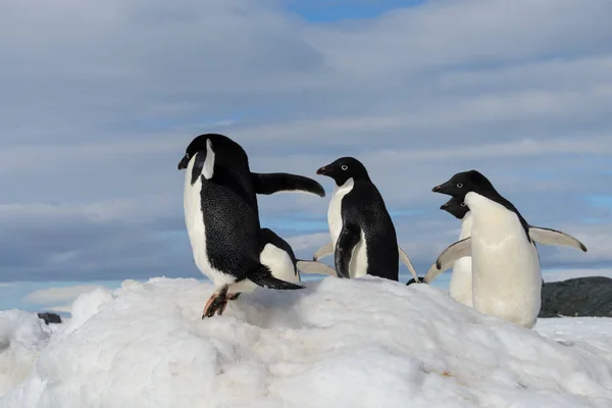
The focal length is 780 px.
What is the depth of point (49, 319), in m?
11.516
